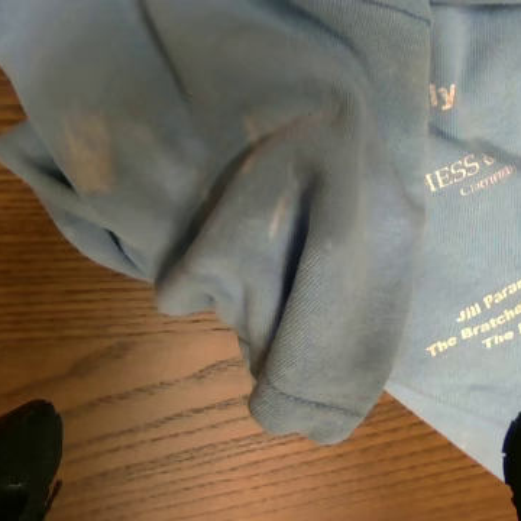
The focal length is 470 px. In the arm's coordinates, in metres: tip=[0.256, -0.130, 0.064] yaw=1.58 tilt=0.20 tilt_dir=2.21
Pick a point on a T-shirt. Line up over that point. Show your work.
T-shirt: at (427, 181)
Spot straight below the gripper: (261, 339)
Error right in the image ~ 0.057 m
Error up in the image ~ 0.037 m
Image right, in the arm's axes = (cos(yaw), sin(yaw)) = (cos(1.58), sin(1.58)) = (-0.009, 1.000)
Image up, in the arm's axes = (-sin(yaw), cos(yaw)) = (-1.000, -0.009)
Move = error right * image right + error up * image up = 0.057 * (-0.009, 1.000) + 0.037 * (-1.000, -0.009) = (-0.038, 0.057) m
Goal = tip + move = (0.256, -0.130) + (-0.038, 0.057) = (0.218, -0.073) m
Distance to move = sqrt((-0.038)**2 + 0.057**2) = 0.069 m
Already lined up (within 0.02 m)? 0.069 >= 0.02, so no
